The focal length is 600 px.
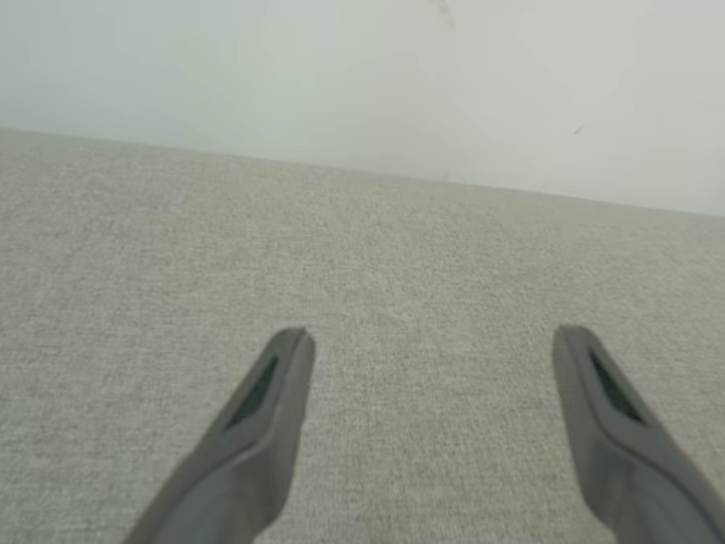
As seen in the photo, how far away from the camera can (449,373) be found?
219 millimetres

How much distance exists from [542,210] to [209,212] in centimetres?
20.3

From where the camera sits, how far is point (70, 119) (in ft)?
1.745

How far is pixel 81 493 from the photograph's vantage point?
163mm

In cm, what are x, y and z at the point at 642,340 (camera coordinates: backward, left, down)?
(-25.5, -12.4, 3.0)

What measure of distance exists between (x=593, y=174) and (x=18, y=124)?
534mm

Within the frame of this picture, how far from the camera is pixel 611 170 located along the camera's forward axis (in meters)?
0.613

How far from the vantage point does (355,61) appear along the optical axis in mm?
529

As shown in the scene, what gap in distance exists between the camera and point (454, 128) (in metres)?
0.572

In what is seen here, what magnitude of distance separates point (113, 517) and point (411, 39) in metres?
0.464

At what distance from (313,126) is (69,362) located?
394 mm

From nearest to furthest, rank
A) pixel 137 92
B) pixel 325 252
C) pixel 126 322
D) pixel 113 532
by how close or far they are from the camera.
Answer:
1. pixel 113 532
2. pixel 126 322
3. pixel 325 252
4. pixel 137 92

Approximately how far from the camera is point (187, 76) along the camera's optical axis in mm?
523

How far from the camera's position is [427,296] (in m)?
0.259

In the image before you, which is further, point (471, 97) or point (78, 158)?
point (471, 97)

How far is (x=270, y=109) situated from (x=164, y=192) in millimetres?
257

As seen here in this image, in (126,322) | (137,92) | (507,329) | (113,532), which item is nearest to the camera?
(113,532)

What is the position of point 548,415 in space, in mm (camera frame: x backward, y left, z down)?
(-208, -66, 51)

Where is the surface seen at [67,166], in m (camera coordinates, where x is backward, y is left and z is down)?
(-0.324, 0.151, -0.054)

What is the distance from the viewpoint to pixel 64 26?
1.623 feet

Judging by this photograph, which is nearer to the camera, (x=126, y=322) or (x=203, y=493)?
(x=203, y=493)

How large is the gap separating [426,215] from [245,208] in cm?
9.7

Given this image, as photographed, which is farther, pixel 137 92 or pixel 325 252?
pixel 137 92
